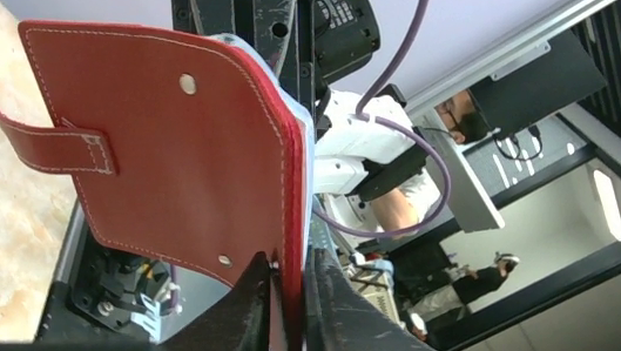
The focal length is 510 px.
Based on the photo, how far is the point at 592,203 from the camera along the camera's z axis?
4.337 m

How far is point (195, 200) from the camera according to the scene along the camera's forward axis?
0.182m

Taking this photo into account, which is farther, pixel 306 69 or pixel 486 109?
pixel 486 109

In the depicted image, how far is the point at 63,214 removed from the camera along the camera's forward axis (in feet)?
1.605

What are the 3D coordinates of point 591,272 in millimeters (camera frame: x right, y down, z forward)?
(2247, 783, 4084)

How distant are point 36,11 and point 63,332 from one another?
45.5 centimetres

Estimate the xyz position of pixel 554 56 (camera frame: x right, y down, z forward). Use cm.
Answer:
(43.6, -21.2, 92.4)

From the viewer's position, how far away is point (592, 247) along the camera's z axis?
4.208 metres

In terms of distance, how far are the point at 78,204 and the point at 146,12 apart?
30.4 centimetres

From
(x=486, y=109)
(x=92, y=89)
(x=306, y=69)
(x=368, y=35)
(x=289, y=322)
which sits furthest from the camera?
(x=486, y=109)

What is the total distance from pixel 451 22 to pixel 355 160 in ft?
1.119

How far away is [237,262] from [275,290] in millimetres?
55

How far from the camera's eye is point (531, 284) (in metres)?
4.170

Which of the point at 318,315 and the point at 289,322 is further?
the point at 289,322

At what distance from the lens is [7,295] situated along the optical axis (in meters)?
0.377

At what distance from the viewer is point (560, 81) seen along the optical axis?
36.41 inches

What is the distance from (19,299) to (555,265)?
4.497 m

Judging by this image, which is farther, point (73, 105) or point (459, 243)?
point (459, 243)

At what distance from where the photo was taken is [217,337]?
3.29 inches

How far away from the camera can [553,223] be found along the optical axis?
434.7 centimetres

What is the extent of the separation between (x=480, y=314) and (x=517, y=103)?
144.19 inches

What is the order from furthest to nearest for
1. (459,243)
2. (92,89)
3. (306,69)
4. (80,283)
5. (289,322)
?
(459,243), (80,283), (306,69), (92,89), (289,322)

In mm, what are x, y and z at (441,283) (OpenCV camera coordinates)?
(1113, 919, 4310)
